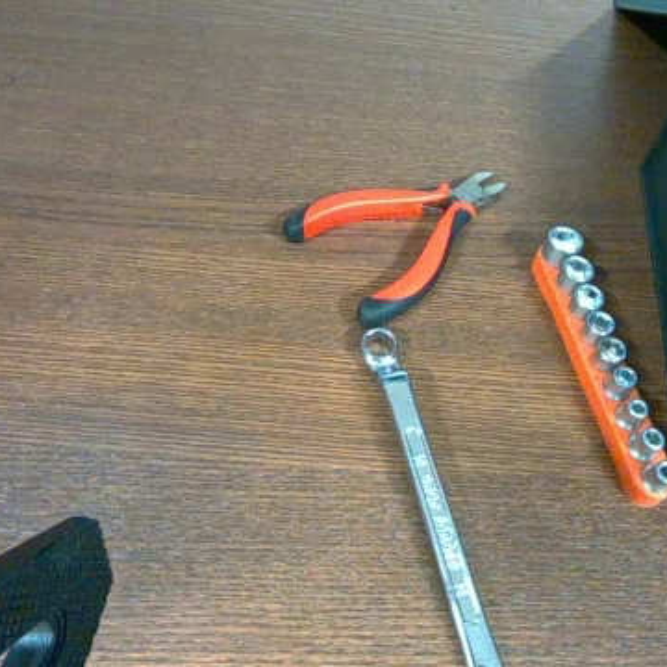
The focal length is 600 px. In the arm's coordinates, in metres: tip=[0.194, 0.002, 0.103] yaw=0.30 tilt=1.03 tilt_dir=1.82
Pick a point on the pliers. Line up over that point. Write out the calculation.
Pliers: pixel (464, 195)
Spot straight below the gripper: (356, 636)
Offset right in the picture: about 0.043 m
Offset up in the picture: about 0.191 m
Picture right, in the arm's axes = (cos(yaw), sin(yaw)) = (cos(0.30), sin(0.30)) = (0.955, 0.296)
Picture up, in the arm's axes = (-sin(yaw), cos(yaw)) = (-0.296, 0.955)
Move = offset right * picture right + offset up * picture up = 0.043 * (0.955, 0.296) + 0.191 * (-0.296, 0.955) = (-0.015, 0.195) m
Goal = tip + move = (0.194, 0.002) + (-0.015, 0.195) = (0.179, 0.197) m
Distance to move = sqrt((-0.015)^2 + 0.195^2) = 0.196 m
Already lined up (within 0.02 m)? 0.196 >= 0.02, so no
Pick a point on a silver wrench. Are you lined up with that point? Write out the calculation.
Silver wrench: pixel (378, 343)
Spot straight below the gripper: (356, 636)
Offset right in the picture: about 0.004 m
Offset up in the picture: about 0.109 m
Picture right, in the arm's axes = (cos(yaw), sin(yaw)) = (cos(0.30), sin(0.30)) = (0.955, 0.296)
Picture up, in the arm's axes = (-sin(yaw), cos(yaw)) = (-0.296, 0.955)
Move = offset right * picture right + offset up * picture up = 0.004 * (0.955, 0.296) + 0.109 * (-0.296, 0.955) = (-0.028, 0.105) m
Goal = tip + move = (0.194, 0.002) + (-0.028, 0.105) = (0.166, 0.107) m
Distance to move = sqrt((-0.028)^2 + 0.105^2) = 0.109 m
Lined up (within 0.02 m)? 0.109 >= 0.02, so no
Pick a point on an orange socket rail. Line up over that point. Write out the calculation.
Orange socket rail: pixel (591, 377)
Spot straight below the gripper: (356, 636)
Offset right in the picture: about 0.090 m
Offset up in the picture: about 0.094 m
Picture right, in the arm's axes = (cos(yaw), sin(yaw)) = (cos(0.30), sin(0.30)) = (0.955, 0.296)
Picture up, in the arm's axes = (-sin(yaw), cos(yaw)) = (-0.296, 0.955)
Move = offset right * picture right + offset up * picture up = 0.090 * (0.955, 0.296) + 0.094 * (-0.296, 0.955) = (0.058, 0.116) m
Goal = tip + move = (0.194, 0.002) + (0.058, 0.116) = (0.252, 0.118) m
Distance to move = sqrt(0.058^2 + 0.116^2) = 0.130 m
Already lined up (within 0.02 m)? 0.130 >= 0.02, so no
